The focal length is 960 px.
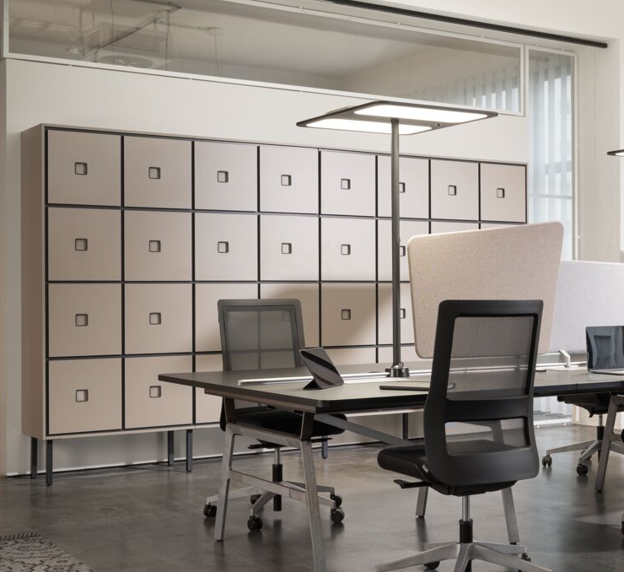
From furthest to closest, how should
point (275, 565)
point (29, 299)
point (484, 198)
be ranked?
point (484, 198)
point (29, 299)
point (275, 565)

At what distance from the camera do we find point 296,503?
16.5ft

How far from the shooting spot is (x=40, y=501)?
5.11 meters

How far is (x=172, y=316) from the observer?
19.8 feet

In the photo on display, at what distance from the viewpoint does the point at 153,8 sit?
649 centimetres

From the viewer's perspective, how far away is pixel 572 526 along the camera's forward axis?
4425 mm

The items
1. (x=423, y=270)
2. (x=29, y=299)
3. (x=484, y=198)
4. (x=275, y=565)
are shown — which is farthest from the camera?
(x=484, y=198)

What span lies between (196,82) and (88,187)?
1.23 metres

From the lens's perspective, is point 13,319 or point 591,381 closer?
point 591,381

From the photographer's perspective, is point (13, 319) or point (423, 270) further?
point (13, 319)

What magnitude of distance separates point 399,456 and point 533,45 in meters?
5.78

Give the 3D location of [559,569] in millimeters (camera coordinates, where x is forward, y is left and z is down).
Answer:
(3715, -960, 1097)

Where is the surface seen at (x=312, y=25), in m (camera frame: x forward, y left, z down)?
(7.19, 0.00, -1.92)

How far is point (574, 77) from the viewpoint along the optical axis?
8.60 m

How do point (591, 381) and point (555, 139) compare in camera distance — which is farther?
point (555, 139)

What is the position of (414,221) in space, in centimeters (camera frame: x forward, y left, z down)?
(692, -73, -46)

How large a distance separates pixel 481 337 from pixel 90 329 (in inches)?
126

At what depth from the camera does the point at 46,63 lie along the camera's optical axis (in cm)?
603

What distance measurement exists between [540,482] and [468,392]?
100 inches

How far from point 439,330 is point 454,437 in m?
0.42

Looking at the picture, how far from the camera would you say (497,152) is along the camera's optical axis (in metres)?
7.92

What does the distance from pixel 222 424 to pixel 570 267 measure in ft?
6.09

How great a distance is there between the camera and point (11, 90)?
233 inches
